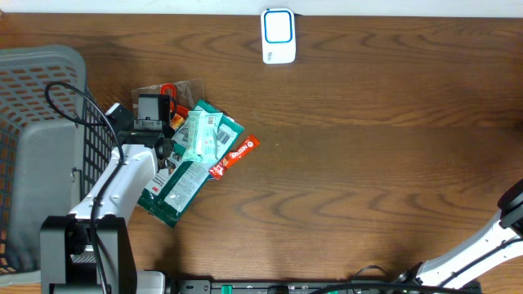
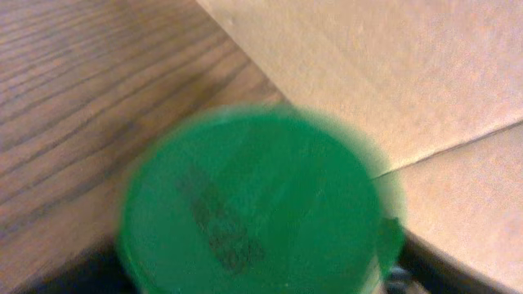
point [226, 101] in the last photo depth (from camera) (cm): 18.4
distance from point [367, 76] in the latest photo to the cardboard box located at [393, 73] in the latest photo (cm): 1.4
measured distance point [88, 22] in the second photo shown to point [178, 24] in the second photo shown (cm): 5.8
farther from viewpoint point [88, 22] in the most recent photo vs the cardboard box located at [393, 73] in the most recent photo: point [88, 22] in the most recent photo
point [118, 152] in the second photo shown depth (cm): 15.0
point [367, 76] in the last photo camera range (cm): 14.5
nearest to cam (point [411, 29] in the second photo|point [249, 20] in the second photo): point [411, 29] in the second photo
